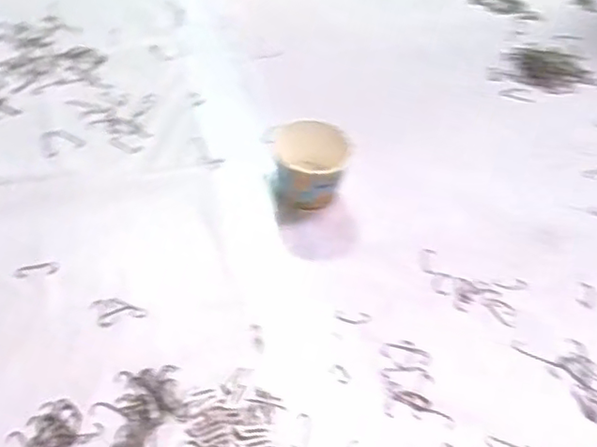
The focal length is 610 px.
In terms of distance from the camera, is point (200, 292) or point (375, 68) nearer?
point (200, 292)

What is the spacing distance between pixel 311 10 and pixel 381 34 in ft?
0.439

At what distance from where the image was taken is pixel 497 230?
73.9 cm

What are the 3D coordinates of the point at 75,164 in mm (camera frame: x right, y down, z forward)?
(-271, -71, 739)

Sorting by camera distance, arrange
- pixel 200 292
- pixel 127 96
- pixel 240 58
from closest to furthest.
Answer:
pixel 200 292, pixel 127 96, pixel 240 58

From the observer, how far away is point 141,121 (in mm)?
812

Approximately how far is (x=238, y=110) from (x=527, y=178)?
1.324 feet

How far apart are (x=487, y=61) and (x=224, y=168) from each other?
48.6cm

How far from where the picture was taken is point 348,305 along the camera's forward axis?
646 mm

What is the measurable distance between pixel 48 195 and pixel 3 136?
0.424 ft

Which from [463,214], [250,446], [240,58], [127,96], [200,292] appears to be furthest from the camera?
[240,58]

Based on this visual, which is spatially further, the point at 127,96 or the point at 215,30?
the point at 215,30

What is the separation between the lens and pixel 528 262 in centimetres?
70.8

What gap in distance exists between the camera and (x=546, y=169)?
0.824 meters

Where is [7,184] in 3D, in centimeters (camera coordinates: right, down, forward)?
(-33.7, -4.5, 70.2)

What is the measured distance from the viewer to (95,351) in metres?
0.581

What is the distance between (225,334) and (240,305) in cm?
3.8

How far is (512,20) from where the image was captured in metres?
1.096

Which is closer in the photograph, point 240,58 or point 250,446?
point 250,446

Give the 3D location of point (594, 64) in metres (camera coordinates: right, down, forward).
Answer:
(0.498, -0.268, 1.022)

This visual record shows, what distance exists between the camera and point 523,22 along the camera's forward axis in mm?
1093

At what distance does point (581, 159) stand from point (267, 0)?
0.580 metres

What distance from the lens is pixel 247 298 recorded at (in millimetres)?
638
